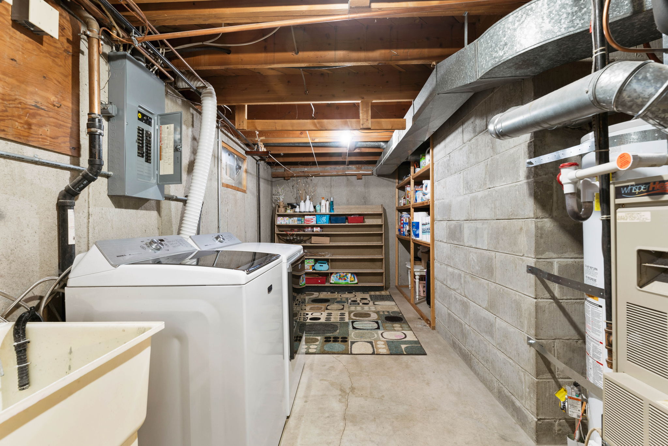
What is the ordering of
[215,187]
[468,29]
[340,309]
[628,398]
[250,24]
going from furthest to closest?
[340,309] > [215,187] > [468,29] > [250,24] > [628,398]

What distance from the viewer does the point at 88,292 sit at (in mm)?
1205

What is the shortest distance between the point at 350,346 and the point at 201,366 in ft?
6.06

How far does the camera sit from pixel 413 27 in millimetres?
1931

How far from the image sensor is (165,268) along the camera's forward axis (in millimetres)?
1187

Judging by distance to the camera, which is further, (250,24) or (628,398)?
(250,24)

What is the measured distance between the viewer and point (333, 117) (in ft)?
10.7

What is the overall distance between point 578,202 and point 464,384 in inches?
58.5

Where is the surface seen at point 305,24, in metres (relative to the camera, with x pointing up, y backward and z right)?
(1.32, -1.92, -0.19)

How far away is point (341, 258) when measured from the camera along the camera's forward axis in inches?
196

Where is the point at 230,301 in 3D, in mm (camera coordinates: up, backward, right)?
(-314, -1150, -413)

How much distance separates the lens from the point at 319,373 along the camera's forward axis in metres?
2.31

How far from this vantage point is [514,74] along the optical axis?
152 centimetres

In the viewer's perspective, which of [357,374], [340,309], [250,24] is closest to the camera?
[250,24]

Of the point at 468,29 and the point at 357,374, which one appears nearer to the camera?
the point at 468,29

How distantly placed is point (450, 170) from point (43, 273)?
2839 mm

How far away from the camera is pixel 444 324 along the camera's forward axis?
2.87m

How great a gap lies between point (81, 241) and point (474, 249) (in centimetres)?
247

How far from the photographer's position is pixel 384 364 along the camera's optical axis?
7.97 ft

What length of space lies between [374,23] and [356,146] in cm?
191

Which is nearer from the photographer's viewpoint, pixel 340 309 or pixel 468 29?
pixel 468 29

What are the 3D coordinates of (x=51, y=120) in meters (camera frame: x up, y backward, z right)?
(0.45, -1.26, -1.24)

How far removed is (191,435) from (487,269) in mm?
1953
